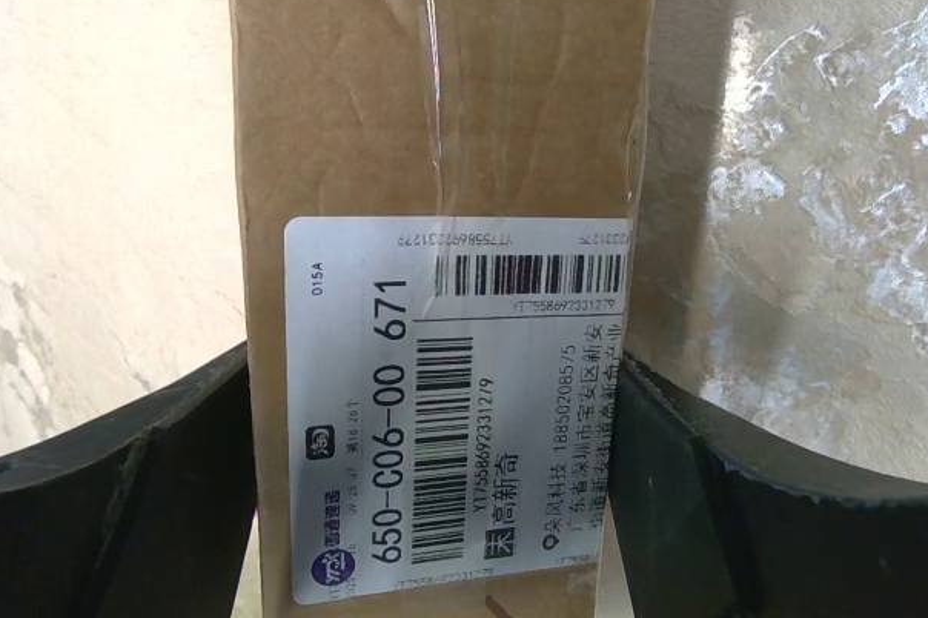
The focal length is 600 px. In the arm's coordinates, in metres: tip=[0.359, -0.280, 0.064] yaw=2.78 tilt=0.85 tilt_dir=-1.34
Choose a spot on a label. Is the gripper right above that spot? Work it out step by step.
Label: at (455, 342)
Going straight down, the gripper lands at: (437, 352)
Offset right in the image ~ 0.022 m
Offset up in the image ~ 0.013 m
Image right, in the arm's axes = (cos(yaw), sin(yaw)) = (cos(2.78), sin(2.78)) = (-0.935, 0.354)
Image up, in the arm's axes = (-sin(yaw), cos(yaw)) = (-0.354, -0.935)
Move = offset right * image right + offset up * image up = 0.022 * (-0.935, 0.354) + 0.013 * (-0.354, -0.935) = (-0.025, -0.004) m
Goal = tip + move = (0.359, -0.280) + (-0.025, -0.004) = (0.334, -0.284) m
Distance to move = sqrt((-0.025)**2 + (-0.004)**2) = 0.025 m
Lined up (within 0.02 m)? 0.025 >= 0.02, so no
